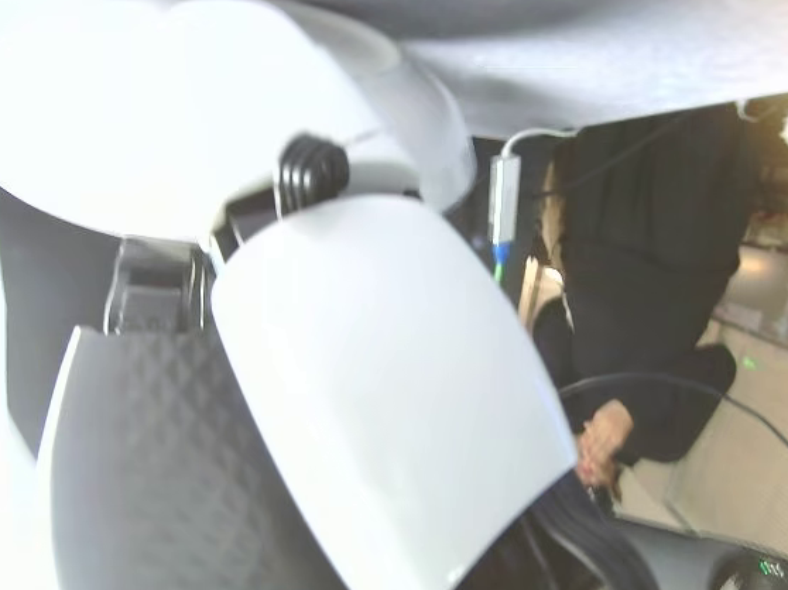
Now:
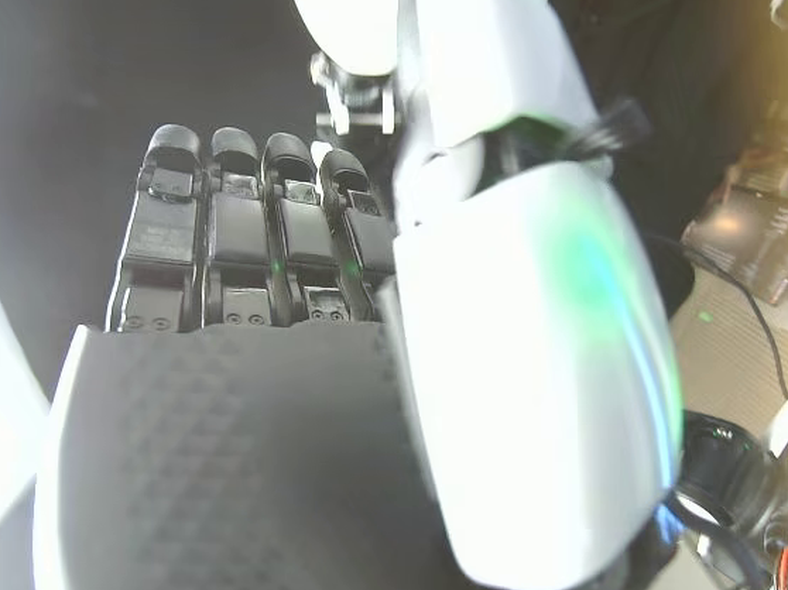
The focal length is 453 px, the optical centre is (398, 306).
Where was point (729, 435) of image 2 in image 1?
[780, 571]
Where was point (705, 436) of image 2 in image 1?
[755, 573]
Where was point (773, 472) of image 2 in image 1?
out of view
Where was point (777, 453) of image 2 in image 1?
out of view
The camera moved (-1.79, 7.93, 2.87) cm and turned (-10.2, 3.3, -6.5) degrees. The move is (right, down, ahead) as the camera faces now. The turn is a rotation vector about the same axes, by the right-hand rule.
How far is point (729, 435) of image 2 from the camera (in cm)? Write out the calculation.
Match in image 1: (780, 571)
Lens distortion: too large to triangulate
Depth ≈ 40.3 cm
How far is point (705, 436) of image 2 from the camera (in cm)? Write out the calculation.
Match in image 1: (755, 573)
Lens distortion: too large to triangulate
Depth ≈ 41.0 cm
